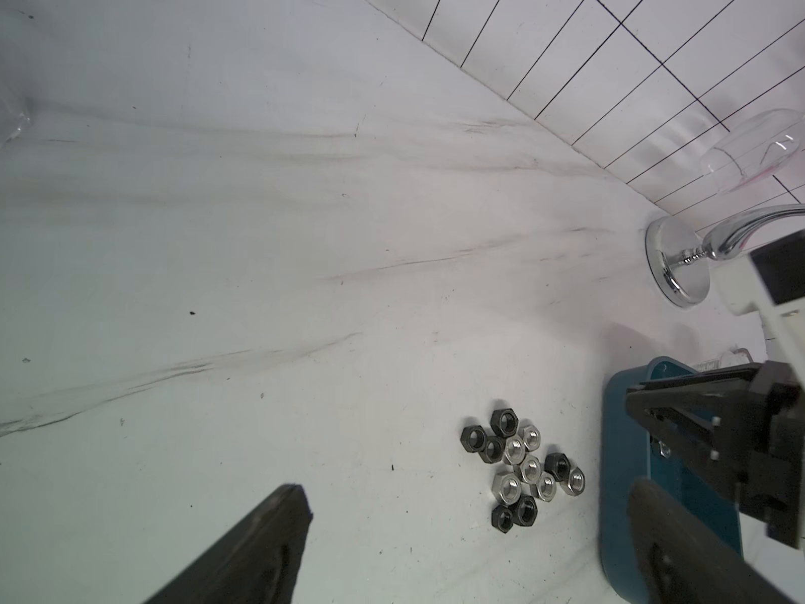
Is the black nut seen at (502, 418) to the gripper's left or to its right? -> Right
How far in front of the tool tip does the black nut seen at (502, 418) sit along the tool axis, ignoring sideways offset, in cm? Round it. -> 19 centimeters
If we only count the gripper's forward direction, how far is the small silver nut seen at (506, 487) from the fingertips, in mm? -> 149 millimeters
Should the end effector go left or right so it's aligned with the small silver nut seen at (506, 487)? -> Right
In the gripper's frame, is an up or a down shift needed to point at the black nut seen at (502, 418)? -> Down
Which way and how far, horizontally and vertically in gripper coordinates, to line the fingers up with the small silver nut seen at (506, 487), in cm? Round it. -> 5 centimeters right, then 20 centimeters down
